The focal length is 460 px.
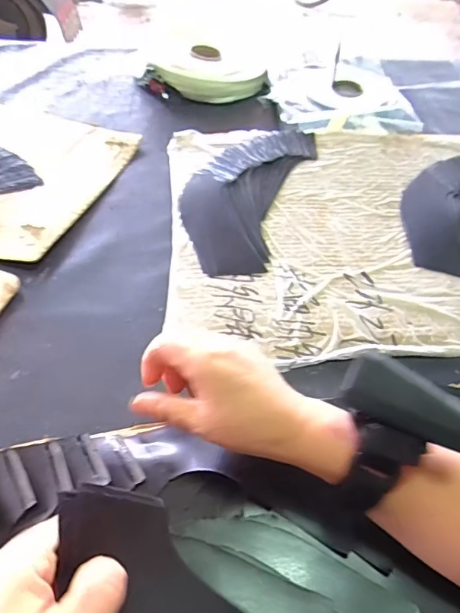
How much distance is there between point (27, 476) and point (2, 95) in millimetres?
591

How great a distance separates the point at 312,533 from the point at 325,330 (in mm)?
186

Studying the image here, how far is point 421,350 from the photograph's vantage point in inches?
15.94

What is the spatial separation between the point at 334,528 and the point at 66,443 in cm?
19.4

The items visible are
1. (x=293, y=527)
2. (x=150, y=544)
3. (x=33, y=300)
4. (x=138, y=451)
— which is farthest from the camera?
(x=33, y=300)

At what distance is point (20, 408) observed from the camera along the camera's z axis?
0.363 meters

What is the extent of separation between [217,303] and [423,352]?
7.50 inches

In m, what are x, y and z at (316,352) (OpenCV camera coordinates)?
(0.076, 0.041, 0.403)

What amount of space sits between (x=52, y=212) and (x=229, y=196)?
0.188 meters

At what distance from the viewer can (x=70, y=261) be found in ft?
1.533

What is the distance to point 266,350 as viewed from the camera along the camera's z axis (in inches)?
15.90

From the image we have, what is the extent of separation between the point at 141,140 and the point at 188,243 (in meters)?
0.204

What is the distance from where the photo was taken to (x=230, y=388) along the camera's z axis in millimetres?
266

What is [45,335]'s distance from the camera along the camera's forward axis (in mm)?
406

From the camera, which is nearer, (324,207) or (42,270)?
(42,270)

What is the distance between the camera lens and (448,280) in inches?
18.44

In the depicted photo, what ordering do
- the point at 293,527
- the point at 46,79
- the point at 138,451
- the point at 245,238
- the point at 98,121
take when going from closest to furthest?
the point at 293,527 < the point at 138,451 < the point at 245,238 < the point at 98,121 < the point at 46,79

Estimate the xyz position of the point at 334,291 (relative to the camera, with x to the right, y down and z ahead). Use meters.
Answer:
(0.102, -0.014, 0.448)

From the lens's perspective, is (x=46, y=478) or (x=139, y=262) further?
(x=139, y=262)

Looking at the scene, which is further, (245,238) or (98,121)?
(98,121)

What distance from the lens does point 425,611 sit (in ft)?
0.823

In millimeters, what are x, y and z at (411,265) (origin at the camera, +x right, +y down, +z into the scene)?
(188, -42, 478)

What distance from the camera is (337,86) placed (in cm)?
69.8
